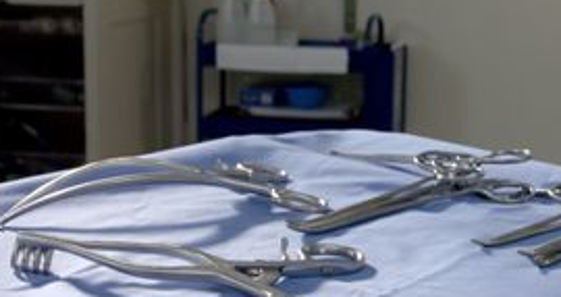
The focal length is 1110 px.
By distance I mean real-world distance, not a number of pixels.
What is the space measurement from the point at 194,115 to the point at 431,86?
687mm

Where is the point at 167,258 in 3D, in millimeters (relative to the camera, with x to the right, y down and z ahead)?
(-78, 77, 793)

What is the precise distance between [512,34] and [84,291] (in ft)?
7.81

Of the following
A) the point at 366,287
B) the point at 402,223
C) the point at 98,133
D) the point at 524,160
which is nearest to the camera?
the point at 366,287

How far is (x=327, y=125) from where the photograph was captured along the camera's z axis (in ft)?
9.07

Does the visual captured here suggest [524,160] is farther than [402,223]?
Yes

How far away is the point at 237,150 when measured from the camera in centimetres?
111

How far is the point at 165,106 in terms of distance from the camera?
3.21m

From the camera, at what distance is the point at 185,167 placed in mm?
1008

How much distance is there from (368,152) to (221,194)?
0.73 feet

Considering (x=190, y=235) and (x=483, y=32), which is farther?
(x=483, y=32)

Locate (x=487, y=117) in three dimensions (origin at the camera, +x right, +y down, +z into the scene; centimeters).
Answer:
(57, -9, 303)

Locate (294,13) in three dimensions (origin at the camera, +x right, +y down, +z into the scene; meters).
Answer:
(0.04, -0.37, 3.12)

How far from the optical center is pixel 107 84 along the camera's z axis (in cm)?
279

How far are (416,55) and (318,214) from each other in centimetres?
219

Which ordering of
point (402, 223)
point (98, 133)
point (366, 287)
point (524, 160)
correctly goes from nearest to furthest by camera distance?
point (366, 287) < point (402, 223) < point (524, 160) < point (98, 133)

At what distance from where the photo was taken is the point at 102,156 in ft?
9.10

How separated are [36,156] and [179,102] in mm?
474

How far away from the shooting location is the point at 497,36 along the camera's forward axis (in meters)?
2.97

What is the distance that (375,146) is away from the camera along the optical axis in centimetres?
117

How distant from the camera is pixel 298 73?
2909 millimetres

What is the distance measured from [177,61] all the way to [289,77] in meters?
0.38

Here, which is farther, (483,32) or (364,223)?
(483,32)
